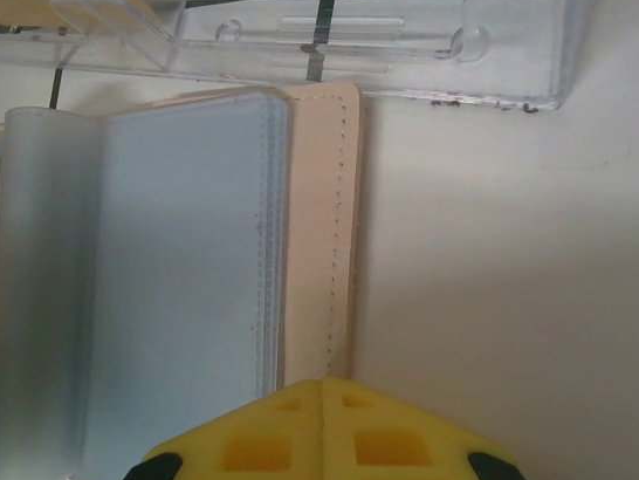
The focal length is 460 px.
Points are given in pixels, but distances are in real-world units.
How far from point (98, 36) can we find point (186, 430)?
12.1 cm

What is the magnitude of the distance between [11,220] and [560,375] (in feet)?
0.411

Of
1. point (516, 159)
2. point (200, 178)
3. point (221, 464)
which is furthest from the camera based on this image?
point (200, 178)

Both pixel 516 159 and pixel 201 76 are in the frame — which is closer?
pixel 516 159

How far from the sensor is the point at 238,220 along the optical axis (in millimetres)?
104

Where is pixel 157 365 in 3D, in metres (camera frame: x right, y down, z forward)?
(-0.039, 0.030, 0.112)

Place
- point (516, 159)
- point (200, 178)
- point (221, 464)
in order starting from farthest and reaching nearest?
point (200, 178) → point (516, 159) → point (221, 464)

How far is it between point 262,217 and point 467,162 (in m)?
0.044

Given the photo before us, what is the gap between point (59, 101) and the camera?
0.151 metres

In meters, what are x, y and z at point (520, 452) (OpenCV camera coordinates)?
(0.035, 0.037, 0.082)

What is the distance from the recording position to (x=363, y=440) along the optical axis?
70 mm

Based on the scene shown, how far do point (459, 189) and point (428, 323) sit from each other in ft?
0.088

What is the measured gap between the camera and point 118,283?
0.119 meters

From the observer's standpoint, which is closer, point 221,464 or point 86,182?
point 221,464

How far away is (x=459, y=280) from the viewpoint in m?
0.089

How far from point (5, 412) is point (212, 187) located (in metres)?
0.074

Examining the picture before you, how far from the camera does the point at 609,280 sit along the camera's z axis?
78mm

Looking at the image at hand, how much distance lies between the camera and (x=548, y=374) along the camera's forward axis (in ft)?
0.265

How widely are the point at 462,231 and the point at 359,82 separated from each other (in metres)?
0.040

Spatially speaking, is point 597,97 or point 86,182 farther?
point 86,182

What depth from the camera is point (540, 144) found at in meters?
0.084

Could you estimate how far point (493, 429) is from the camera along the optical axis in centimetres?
8.4

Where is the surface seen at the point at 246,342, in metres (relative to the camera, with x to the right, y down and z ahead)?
(-0.016, 0.022, 0.101)
